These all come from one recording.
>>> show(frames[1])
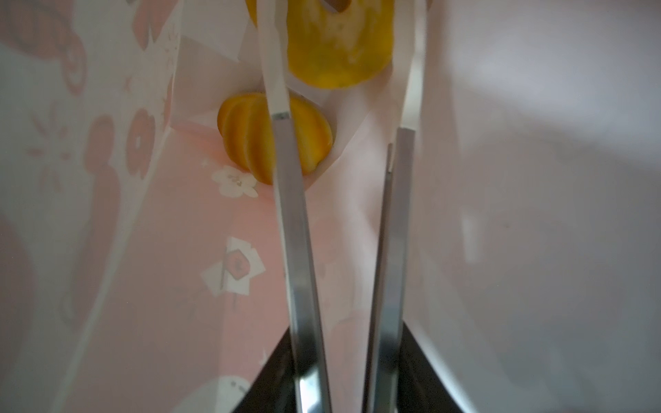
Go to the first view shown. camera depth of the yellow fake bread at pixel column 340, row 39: 124 millimetres
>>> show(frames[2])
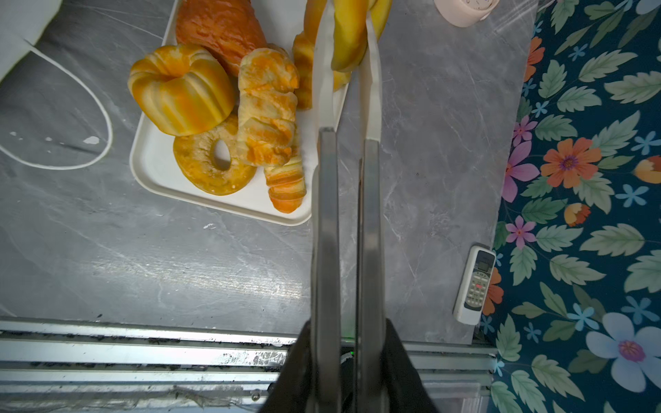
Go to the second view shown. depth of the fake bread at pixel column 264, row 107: 233 millimetres
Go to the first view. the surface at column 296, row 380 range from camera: 65 millimetres
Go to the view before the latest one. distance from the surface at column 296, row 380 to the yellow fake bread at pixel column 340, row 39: 141 millimetres
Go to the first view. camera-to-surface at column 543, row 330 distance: 107 millimetres
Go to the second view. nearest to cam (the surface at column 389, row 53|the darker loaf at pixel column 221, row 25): The darker loaf at pixel column 221, row 25
